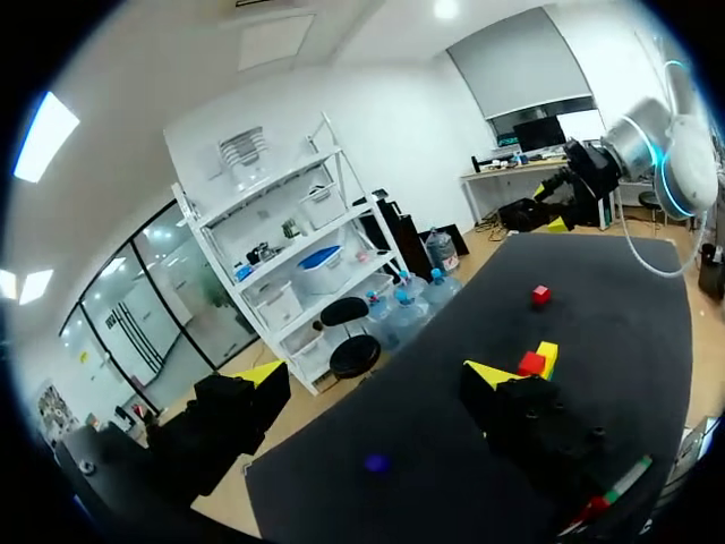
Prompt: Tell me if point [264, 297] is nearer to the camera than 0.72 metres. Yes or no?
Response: No

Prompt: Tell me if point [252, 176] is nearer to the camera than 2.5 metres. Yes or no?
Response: Yes

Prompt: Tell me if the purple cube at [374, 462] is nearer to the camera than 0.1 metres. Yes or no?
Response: No

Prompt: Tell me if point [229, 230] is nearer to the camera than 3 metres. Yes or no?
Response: Yes

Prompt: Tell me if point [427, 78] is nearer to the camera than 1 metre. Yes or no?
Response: No

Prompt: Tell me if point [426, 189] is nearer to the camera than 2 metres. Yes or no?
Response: No

